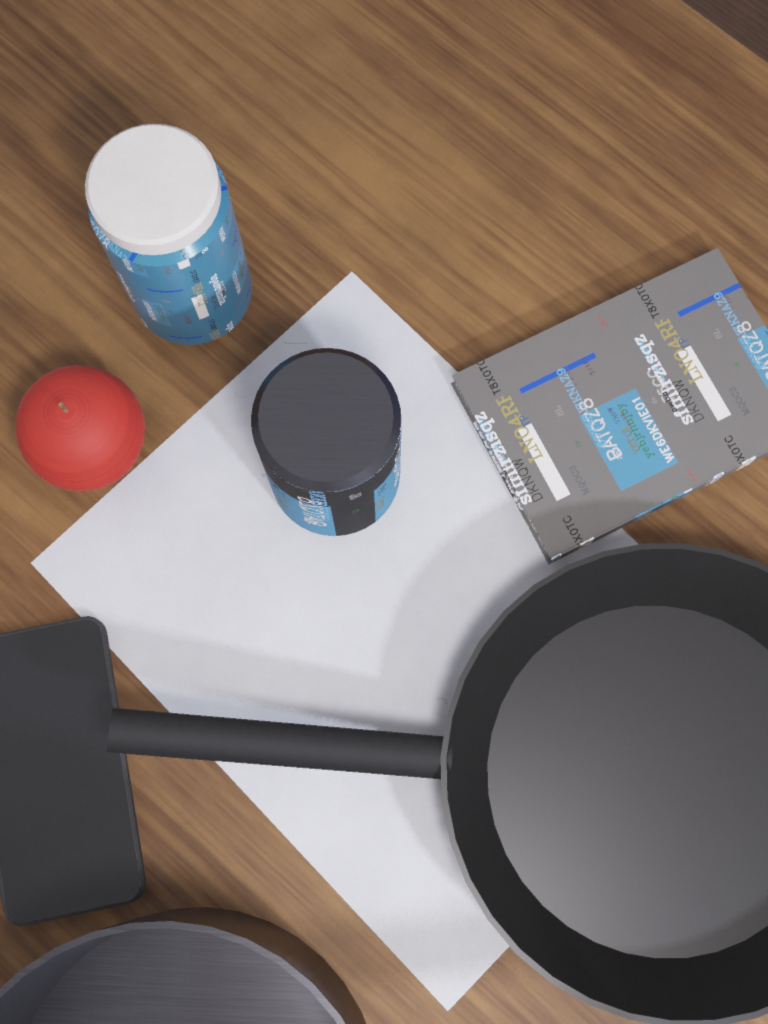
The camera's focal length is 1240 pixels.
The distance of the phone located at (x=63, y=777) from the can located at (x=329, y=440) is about 0.24 metres.
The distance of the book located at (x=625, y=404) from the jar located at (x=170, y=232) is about 0.27 metres.
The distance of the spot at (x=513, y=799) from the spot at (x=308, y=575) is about 0.17 metres.
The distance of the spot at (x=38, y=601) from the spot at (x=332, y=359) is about 0.23 metres.
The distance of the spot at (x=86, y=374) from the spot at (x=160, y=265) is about 0.08 metres.
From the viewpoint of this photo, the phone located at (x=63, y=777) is 0.66 metres away.
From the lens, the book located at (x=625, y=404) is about 0.70 metres away.
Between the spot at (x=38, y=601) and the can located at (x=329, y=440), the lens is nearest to the can located at (x=329, y=440).
